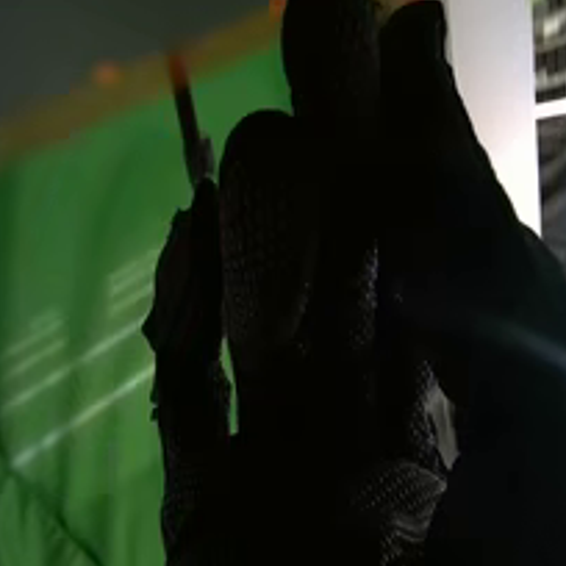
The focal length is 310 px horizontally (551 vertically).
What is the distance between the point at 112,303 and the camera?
3.901 feet

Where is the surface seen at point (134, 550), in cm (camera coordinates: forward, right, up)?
(132.9, -61.5, -62.4)

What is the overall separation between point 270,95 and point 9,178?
0.903 m

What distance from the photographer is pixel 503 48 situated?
7.697ft

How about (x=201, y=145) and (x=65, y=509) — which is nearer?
(x=201, y=145)

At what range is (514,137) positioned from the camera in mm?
2500

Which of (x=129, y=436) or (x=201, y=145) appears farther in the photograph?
(x=129, y=436)

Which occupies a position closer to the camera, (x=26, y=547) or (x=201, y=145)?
(x=201, y=145)

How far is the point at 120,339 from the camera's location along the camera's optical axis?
1218 mm

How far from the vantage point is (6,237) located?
3.408ft

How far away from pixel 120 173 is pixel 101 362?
1.338 feet

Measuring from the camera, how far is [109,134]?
3.587ft

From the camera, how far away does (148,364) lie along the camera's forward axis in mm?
1272

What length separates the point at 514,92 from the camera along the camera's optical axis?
2.463m

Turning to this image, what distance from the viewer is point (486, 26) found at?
2249mm

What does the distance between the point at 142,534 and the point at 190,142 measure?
1252 millimetres

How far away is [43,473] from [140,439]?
0.318 m

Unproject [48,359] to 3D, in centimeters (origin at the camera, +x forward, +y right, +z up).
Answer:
(113.3, -82.8, -15.1)

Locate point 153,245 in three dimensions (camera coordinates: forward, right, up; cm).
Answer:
(121.3, -49.3, 8.2)

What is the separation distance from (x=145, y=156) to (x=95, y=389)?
1.739 feet

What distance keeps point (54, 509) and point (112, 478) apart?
0.190 m
